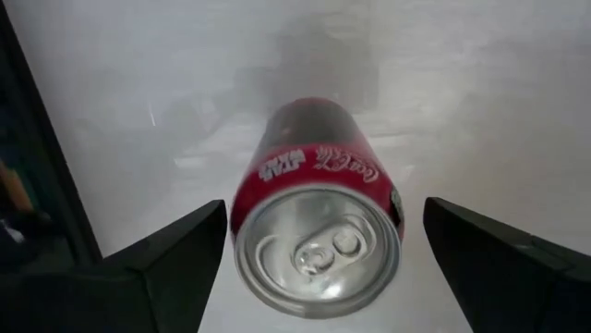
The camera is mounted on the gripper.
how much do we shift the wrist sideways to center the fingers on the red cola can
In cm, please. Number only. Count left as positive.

0.4

